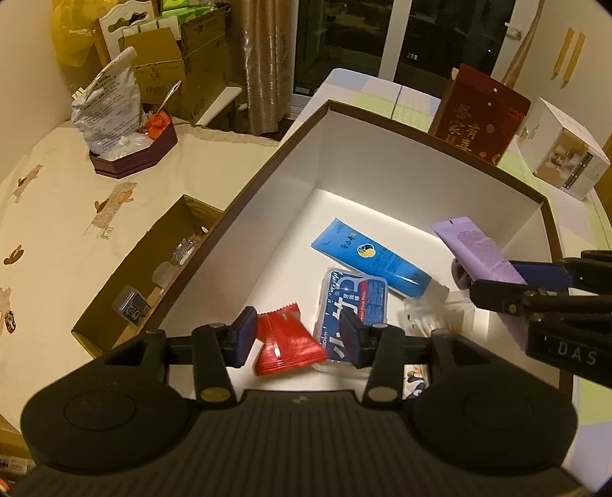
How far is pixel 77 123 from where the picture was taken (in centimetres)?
61.2

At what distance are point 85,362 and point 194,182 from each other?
0.525 metres

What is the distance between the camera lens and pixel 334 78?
1.730ft

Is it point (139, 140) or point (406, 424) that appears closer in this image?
point (406, 424)

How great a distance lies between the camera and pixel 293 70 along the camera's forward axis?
1.583 meters

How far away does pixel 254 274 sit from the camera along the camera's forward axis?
0.237 m

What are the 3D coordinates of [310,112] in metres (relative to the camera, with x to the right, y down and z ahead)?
(0.016, -0.211, 0.432)

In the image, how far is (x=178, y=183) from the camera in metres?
0.712

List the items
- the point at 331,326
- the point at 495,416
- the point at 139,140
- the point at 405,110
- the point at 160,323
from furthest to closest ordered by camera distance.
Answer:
the point at 139,140 → the point at 405,110 → the point at 331,326 → the point at 160,323 → the point at 495,416

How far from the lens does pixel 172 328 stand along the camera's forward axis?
0.135m

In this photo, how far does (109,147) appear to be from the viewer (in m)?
0.695

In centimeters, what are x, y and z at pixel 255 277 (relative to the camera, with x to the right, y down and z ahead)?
(-3.9, 3.0, 24.7)

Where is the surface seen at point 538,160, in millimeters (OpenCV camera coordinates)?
(477, -164, 405)

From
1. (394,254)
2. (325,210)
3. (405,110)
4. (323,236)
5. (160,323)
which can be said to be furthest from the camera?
(405,110)

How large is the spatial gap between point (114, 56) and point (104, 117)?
1.118ft

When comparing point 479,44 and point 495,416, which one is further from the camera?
point 479,44

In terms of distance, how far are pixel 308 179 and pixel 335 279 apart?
10.8 cm

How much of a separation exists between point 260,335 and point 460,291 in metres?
0.199

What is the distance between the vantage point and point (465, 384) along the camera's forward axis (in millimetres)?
57

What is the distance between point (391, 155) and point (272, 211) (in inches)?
5.15

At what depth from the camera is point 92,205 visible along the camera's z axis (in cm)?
64.8

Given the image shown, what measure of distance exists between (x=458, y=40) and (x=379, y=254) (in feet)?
5.435

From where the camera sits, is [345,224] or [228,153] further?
[228,153]
